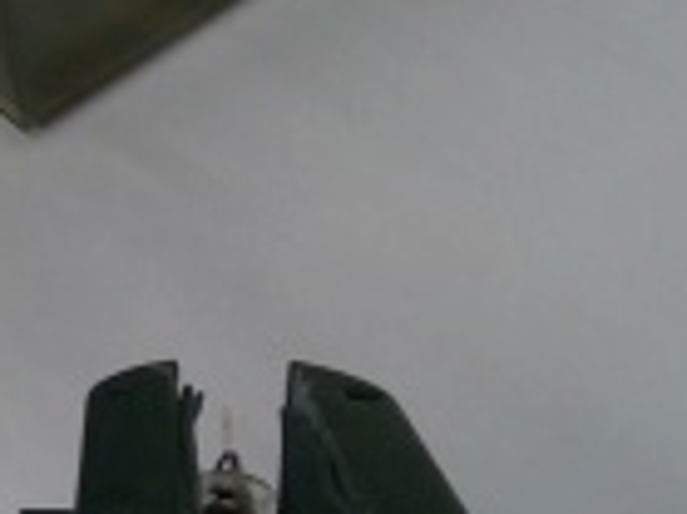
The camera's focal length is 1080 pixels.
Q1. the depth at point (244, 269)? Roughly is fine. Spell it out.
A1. One hundred ninety-eight millimetres.

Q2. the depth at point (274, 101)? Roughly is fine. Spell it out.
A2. Two hundred twenty-five millimetres.

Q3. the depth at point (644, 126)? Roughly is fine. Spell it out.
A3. Two hundred twenty-five millimetres.

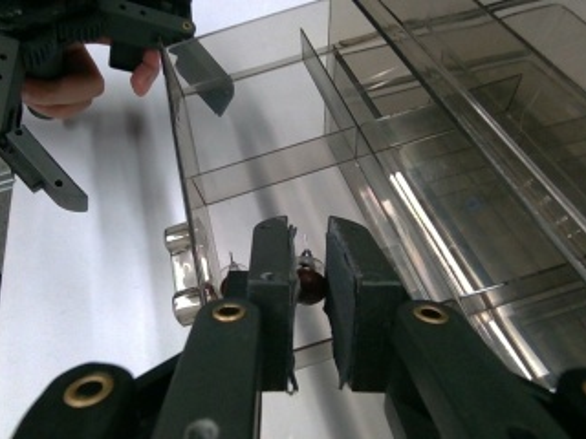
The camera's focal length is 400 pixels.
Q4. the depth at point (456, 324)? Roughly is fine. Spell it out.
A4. Sixty-eight millimetres.

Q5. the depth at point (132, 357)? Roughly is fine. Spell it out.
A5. One hundred ninety-two millimetres.

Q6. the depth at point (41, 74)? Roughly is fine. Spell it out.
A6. Two hundred seventeen millimetres.

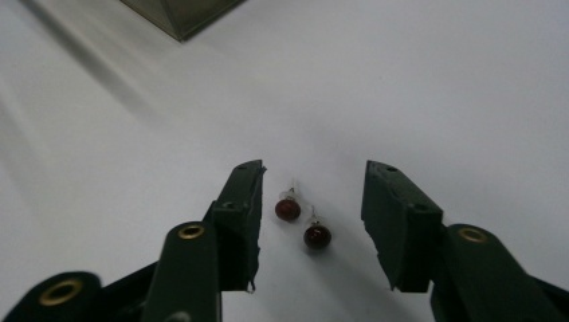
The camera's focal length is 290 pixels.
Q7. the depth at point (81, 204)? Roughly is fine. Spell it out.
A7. One hundred forty-eight millimetres.

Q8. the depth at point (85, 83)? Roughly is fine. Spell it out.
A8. One hundred ninety-two millimetres.

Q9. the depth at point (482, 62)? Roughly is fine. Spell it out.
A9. One hundred sixty-nine millimetres.

